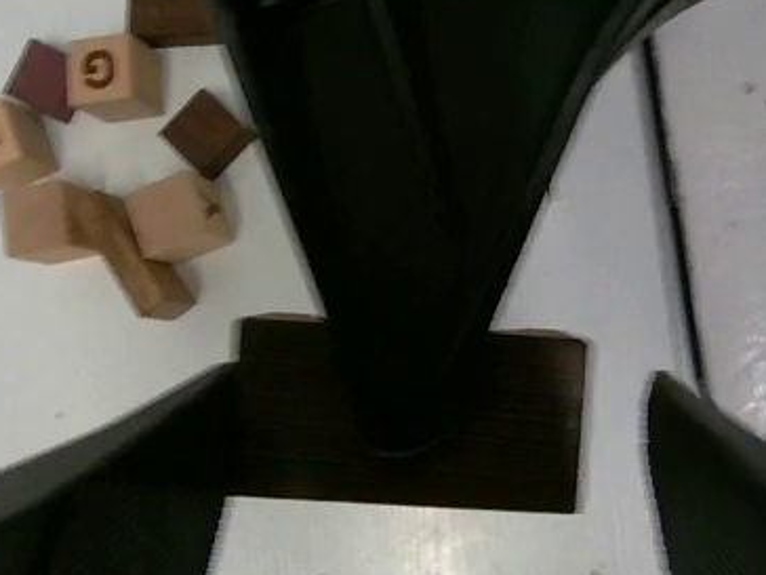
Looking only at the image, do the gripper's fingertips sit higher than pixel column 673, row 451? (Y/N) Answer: Y.
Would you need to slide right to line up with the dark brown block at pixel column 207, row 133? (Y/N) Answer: N
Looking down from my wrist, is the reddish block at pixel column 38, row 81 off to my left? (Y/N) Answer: Y
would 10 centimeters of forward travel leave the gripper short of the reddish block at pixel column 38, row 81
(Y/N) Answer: Y
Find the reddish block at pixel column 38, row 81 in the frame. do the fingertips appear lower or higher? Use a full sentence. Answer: In the frame, the fingertips appear lower than the reddish block at pixel column 38, row 81.
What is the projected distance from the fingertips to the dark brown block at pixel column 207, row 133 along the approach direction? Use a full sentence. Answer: In the gripper's forward direction, the gap from the tips to the dark brown block at pixel column 207, row 133 measures 20.3 centimeters.
